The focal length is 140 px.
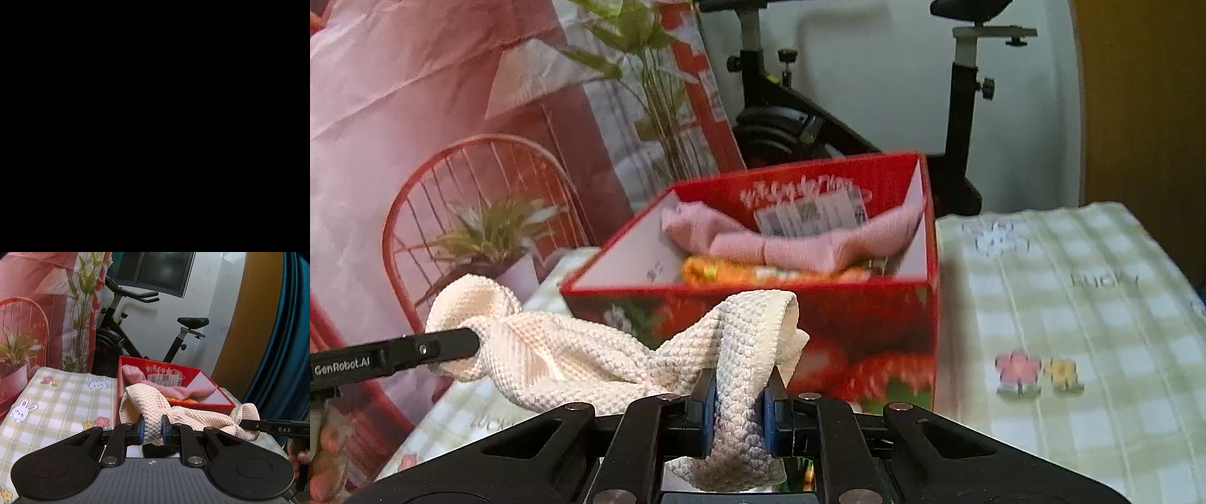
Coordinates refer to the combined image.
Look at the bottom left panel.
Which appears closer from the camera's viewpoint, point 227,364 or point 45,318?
point 45,318

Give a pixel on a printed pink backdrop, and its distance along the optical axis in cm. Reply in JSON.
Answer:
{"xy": [39, 309], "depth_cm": 36.4}

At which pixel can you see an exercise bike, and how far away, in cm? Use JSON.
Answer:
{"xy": [125, 339], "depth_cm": 111.0}

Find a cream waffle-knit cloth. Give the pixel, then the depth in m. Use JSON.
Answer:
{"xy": [155, 407], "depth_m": 0.142}

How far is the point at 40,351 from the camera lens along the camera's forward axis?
466mm

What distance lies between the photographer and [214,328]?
1089 millimetres

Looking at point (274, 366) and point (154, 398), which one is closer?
point (154, 398)

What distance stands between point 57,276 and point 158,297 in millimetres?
1005

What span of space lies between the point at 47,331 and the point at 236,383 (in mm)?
1113

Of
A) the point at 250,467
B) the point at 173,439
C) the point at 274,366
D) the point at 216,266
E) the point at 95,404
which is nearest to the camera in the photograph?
the point at 250,467

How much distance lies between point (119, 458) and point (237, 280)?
1163mm

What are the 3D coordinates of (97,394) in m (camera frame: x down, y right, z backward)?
(0.039, -0.185, -0.457)

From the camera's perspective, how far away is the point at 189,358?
1.443 metres

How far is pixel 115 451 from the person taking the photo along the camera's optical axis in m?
0.067

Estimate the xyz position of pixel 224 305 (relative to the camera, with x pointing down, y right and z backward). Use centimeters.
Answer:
(-61.0, 56.9, -91.5)

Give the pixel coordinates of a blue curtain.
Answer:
(286,348)

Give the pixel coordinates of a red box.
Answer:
(213, 403)

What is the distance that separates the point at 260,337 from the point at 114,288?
986 mm

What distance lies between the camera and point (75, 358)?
795 millimetres

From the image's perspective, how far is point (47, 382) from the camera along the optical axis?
0.426 meters

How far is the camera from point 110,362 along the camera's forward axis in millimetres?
1183

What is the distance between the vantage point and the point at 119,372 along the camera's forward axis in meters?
0.357
